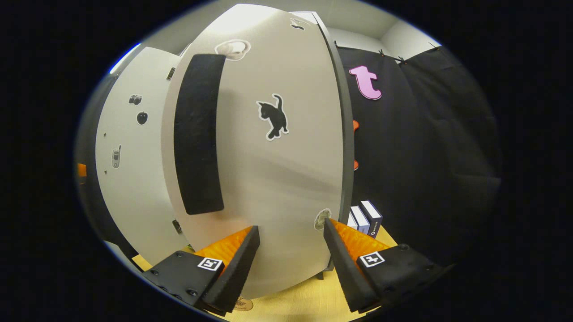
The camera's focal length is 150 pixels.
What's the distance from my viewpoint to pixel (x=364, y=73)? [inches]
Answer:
Roughly 26.3 inches from the viewpoint.
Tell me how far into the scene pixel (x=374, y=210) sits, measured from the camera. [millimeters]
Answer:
I'd estimate 440 millimeters.
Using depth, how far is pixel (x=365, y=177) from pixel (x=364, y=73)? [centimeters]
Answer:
Looks like 79.4 centimeters.
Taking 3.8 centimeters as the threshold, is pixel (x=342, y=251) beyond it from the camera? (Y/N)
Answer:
Y
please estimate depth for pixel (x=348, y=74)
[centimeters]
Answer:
Roughly 69.3 centimeters from the viewpoint.
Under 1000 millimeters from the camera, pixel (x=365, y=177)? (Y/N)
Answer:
Y
